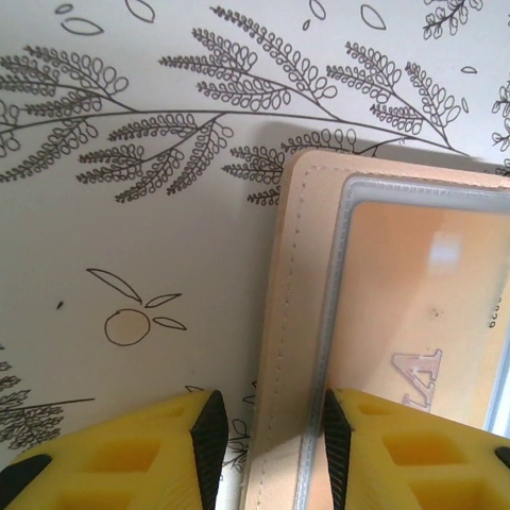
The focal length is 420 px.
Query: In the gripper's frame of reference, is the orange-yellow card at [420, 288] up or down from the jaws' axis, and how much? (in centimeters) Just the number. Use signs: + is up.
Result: 2.0
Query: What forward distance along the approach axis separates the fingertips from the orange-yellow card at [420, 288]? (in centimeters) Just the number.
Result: 1.8
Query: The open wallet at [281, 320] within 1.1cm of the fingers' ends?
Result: no
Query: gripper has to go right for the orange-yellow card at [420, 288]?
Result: yes
